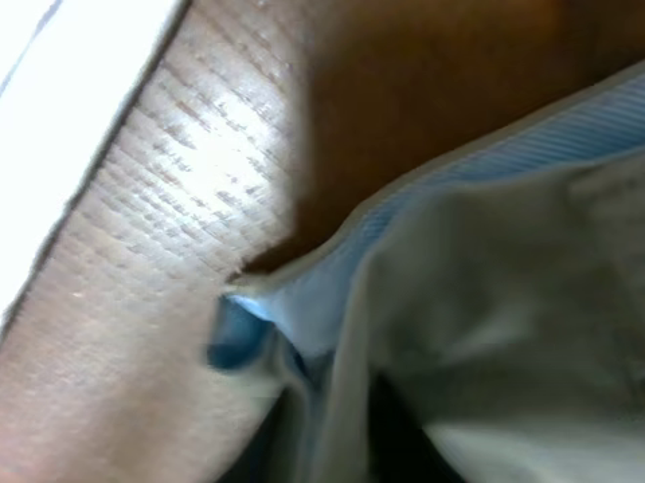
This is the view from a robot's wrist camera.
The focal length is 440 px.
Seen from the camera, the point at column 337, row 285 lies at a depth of 8.1 cm.
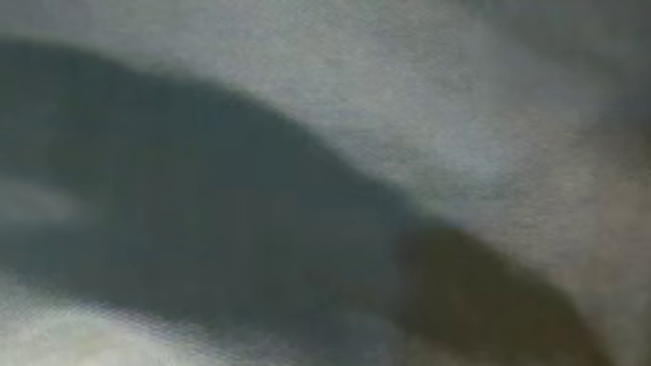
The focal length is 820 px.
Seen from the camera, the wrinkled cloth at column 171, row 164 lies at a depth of 11.5 cm.
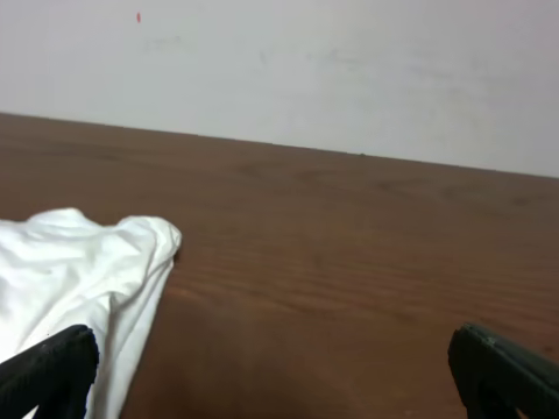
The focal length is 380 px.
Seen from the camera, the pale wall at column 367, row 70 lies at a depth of 55.6 cm.
